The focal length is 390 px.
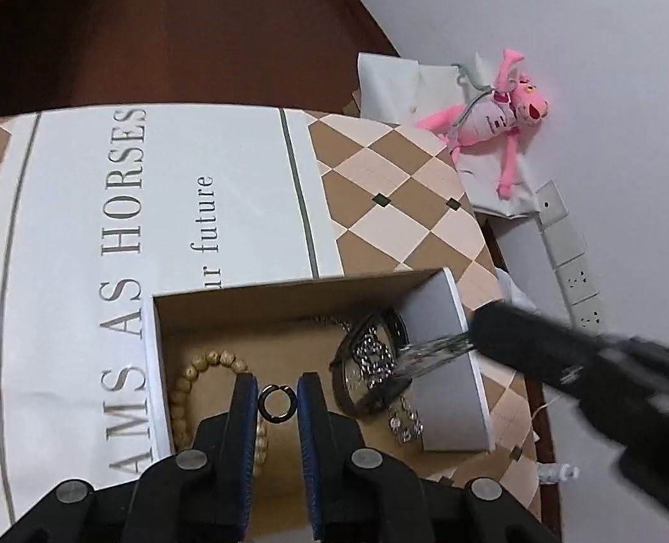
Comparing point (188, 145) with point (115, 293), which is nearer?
point (115, 293)

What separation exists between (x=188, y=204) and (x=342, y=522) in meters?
0.254

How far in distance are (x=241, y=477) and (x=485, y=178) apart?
2.900ft

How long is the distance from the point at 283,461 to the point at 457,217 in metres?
0.274

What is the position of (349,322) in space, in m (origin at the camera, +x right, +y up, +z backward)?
(0.011, -0.036, -0.279)

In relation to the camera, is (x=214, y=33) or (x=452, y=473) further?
(x=214, y=33)

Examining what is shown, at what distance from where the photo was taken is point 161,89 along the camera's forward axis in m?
0.864

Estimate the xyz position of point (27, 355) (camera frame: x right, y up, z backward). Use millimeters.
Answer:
(-192, -54, -186)

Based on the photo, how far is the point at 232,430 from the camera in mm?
91

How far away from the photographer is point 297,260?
0.287 metres

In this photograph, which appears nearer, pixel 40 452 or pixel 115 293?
pixel 40 452

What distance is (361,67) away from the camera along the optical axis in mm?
863

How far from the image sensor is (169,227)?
0.850 ft

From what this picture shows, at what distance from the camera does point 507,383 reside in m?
0.317

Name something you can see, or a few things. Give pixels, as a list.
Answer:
- sparkly chain (430, 351)
- dark bracelet (366, 365)
- wooden bead bracelet (208, 378)
- small dark ring (276, 403)

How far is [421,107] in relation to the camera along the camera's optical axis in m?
0.868

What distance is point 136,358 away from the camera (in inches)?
8.51

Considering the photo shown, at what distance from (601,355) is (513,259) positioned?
884 mm
